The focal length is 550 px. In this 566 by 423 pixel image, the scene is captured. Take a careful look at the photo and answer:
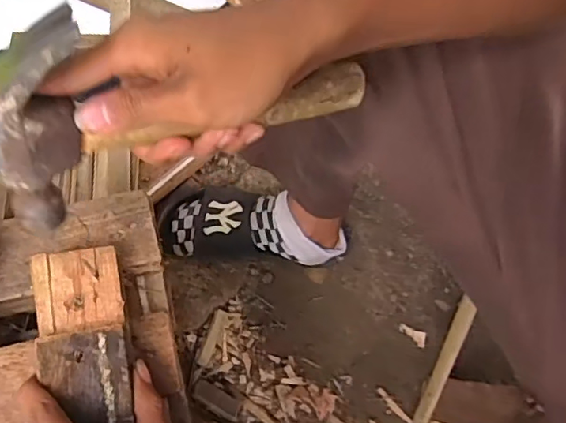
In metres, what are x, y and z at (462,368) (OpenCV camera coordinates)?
(0.233, 0.214, 0.824)

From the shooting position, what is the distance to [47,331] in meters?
0.345

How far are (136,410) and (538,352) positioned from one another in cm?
28.2

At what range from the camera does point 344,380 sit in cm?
81.7

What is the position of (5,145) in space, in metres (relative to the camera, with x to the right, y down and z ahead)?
(-0.141, -0.033, 0.257)

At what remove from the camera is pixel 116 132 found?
0.276 m

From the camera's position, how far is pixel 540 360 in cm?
43.2

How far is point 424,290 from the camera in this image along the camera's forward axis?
864 mm

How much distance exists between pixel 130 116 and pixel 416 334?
2.185ft

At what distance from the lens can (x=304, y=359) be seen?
2.667ft

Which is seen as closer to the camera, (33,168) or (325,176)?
(33,168)

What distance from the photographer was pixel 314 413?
2.595 ft

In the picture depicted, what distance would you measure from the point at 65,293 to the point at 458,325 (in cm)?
56.3

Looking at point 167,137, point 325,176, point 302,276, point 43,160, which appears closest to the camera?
point 43,160

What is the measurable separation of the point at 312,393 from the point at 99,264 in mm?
508

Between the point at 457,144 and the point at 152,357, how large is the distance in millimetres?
261

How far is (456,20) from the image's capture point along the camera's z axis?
0.326m

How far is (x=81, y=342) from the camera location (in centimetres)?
33.5

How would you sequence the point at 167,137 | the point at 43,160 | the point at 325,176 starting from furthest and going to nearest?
the point at 325,176, the point at 167,137, the point at 43,160

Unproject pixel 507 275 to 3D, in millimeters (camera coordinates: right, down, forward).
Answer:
(152, 45, 431)

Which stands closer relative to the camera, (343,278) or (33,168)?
(33,168)

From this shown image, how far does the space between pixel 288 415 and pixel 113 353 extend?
0.498m
